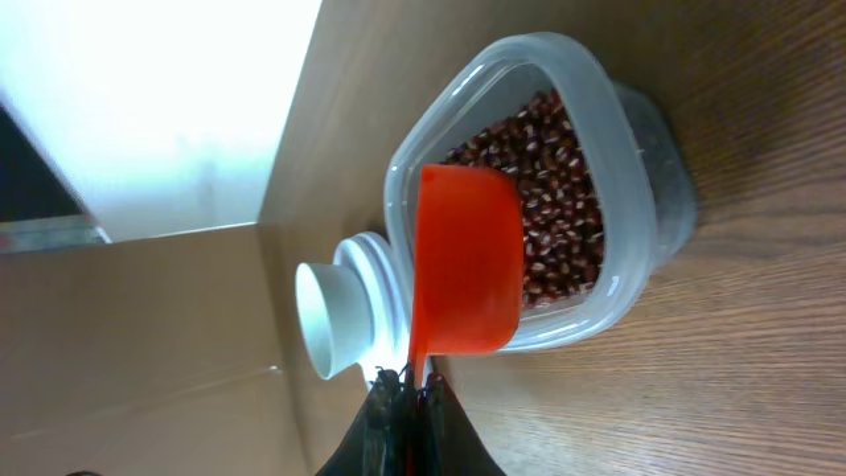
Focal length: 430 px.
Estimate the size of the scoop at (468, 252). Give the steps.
Real size ≈ 5.2 cm
Edge pixels: (464, 353), (473, 168)
Size in the image = √((473 − 464)² + (353 − 168)²) = 185 px
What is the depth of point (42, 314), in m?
0.992
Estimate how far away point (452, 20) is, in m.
0.307
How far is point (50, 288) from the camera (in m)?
1.012
